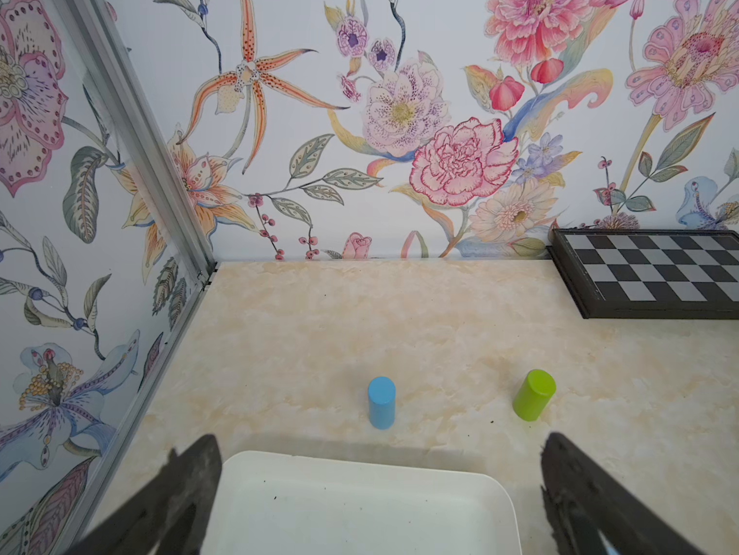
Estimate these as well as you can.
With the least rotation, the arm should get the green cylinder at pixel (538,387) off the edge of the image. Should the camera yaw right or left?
left
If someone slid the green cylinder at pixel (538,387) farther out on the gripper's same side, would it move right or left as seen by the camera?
right
